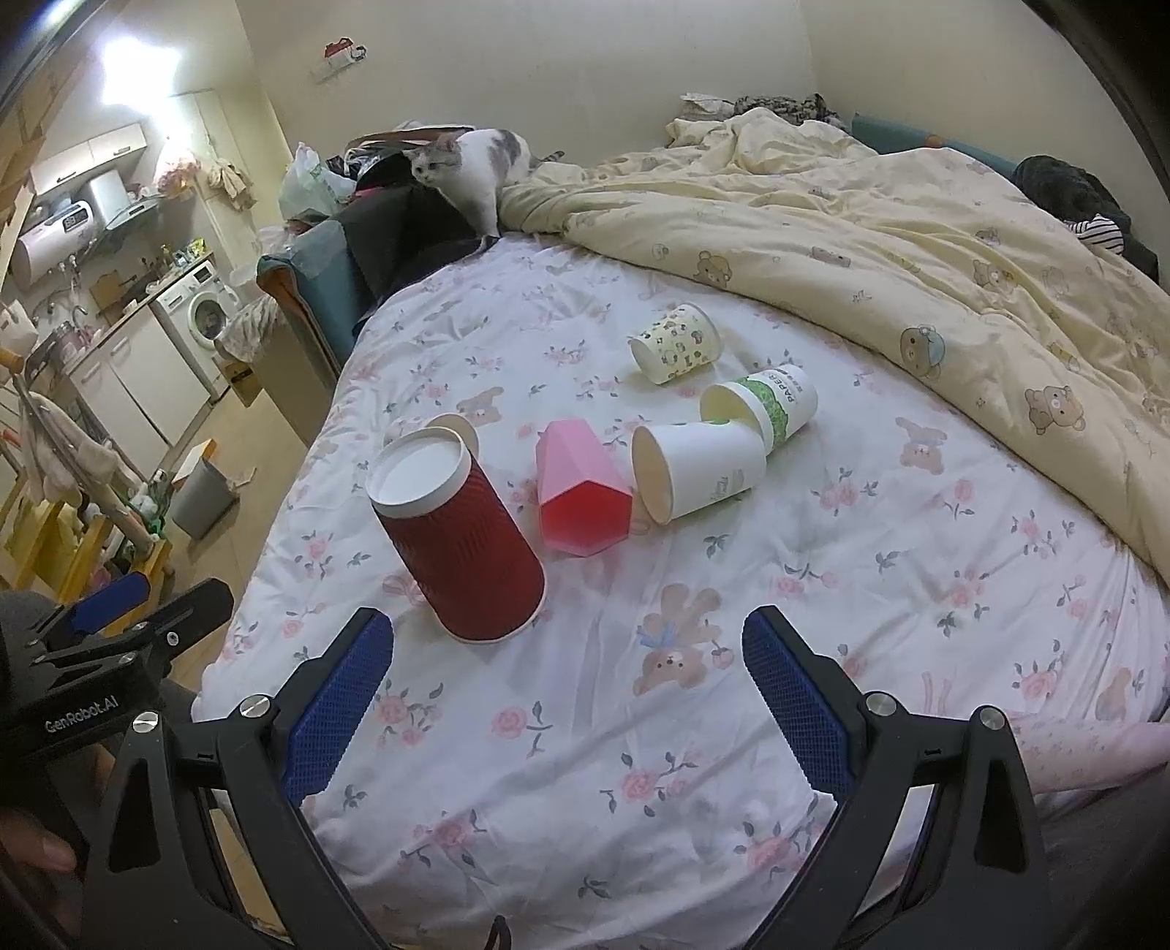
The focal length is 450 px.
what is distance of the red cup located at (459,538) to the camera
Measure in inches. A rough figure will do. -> about 9 in
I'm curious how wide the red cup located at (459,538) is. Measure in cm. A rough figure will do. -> about 7 cm
